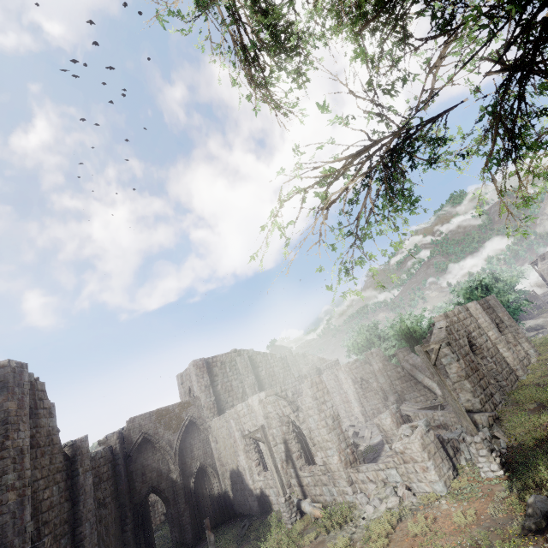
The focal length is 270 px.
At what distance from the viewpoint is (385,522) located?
9727mm

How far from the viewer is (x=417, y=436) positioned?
35.1ft

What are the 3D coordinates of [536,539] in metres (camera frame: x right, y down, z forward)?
(6.26, 6.34, 6.54)

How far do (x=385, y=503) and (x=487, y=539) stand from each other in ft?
14.8

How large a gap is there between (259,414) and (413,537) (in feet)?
38.4

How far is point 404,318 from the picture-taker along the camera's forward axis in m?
35.7

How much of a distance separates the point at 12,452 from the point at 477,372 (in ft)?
78.9

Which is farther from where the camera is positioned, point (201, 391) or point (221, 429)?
point (201, 391)

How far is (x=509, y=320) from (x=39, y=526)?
110 feet

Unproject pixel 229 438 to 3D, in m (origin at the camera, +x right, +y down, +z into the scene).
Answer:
(-3.75, 13.73, 22.83)

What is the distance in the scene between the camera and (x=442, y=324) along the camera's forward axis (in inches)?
695

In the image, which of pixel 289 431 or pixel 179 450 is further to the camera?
pixel 179 450

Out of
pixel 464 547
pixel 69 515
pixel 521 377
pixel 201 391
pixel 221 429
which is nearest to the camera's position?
pixel 464 547

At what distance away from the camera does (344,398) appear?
3116 centimetres

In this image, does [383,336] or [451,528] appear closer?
[451,528]

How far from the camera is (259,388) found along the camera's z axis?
30375 millimetres

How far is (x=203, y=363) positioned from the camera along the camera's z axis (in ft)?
92.9

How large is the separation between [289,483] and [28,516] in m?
12.8

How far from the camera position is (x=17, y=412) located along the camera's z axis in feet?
42.3

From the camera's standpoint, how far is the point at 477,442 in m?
10.0

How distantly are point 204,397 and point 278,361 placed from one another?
10241mm

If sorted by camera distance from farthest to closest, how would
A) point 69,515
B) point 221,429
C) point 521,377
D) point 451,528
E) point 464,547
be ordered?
point 221,429 > point 521,377 > point 69,515 > point 451,528 > point 464,547

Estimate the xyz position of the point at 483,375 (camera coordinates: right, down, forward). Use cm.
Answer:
(1261, 611, 1650)
